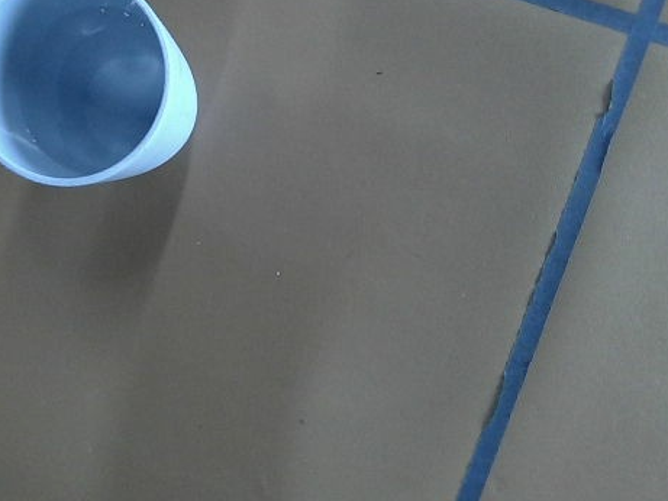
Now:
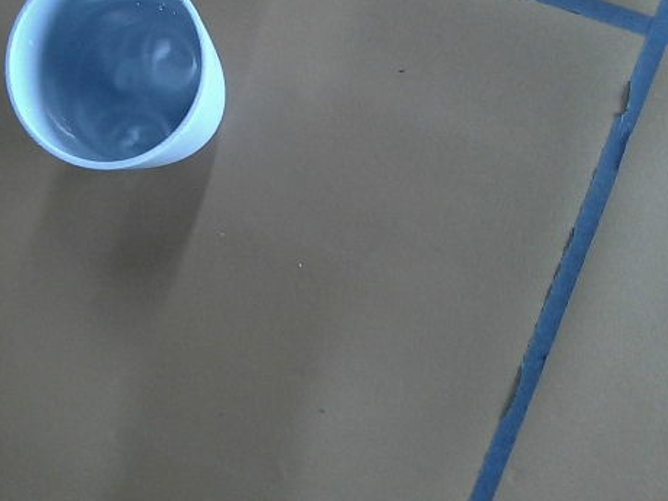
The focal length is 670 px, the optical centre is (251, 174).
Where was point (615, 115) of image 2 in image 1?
[597, 115]
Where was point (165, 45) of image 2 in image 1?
[132, 53]
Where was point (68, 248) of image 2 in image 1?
[41, 259]
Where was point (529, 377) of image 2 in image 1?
[512, 384]
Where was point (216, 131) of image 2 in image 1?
[189, 138]
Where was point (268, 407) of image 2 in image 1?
[247, 418]
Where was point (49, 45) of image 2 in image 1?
[10, 56]
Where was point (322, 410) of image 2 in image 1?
[302, 420]
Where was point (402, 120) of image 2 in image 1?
[379, 124]
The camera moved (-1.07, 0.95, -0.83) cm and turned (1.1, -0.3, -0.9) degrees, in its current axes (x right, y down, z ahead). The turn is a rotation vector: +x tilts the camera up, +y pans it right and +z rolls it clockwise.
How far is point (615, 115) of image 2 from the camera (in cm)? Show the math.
Match in image 1: (597, 115)
Lens distortion: small
Without the rotation = (597, 115) rotated by (-1.1, 0.3, 0.9) degrees = (602, 133)
Disparity in y = 133 - 115 = 18 px
Pixels from centre = 133 - 174 = -41 px
Depth = (focal length × move down - pixels from centre × move ahead) / disparity = (670 × 0.95 - (-41) × (-0.83)) / 18 = (636.5 - 34.03) / 18 = 602.47 / 18 = 33.5 cm
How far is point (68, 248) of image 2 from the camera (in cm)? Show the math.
Match in image 1: (41, 259)
Lens distortion: small
Without the rotation = (41, 259) rotated by (-1.1, 0.3, 0.9) degrees = (43, 269)
Disparity in x = 43 - 68 = -25 px
Pixels from centre = 43 - 251 = -208 px
Depth = (focal length × move right - pixels from centre × move ahead) / disparity = (670 × (-1.07) - (-208) × (-0.83)) / (-25) = (-716.9 - 172.64) / (-25) = -889.54 / (-25) = 35.6 cm
